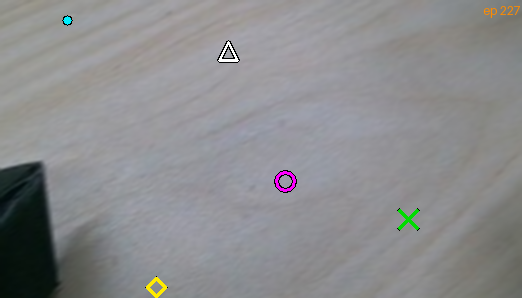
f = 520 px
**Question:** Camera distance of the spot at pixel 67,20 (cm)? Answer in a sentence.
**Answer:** The photo places the spot at pixel 67,20 at a depth of 15 cm.

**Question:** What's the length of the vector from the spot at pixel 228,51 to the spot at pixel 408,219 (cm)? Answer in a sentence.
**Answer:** The straight-line distance between the spot at pixel 228,51 and the spot at pixel 408,219 is 7 cm.

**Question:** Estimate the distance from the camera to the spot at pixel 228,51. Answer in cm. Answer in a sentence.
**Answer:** The photo places the spot at pixel 228,51 at a depth of 15 cm.

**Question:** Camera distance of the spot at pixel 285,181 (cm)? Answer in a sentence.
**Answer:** The spot at pixel 285,181 has a depth from the camera of 14 cm.

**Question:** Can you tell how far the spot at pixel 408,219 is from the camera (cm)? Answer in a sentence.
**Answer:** The distance from the camera to the spot at pixel 408,219 is 13 cm.

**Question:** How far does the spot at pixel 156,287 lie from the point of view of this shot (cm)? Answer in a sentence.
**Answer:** The range from the camera to the spot at pixel 156,287 is 12 cm.

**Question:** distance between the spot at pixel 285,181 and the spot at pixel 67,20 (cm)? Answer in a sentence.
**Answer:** The Euclidean distance from the spot at pixel 285,181 to the spot at pixel 67,20 measures 8 cm.

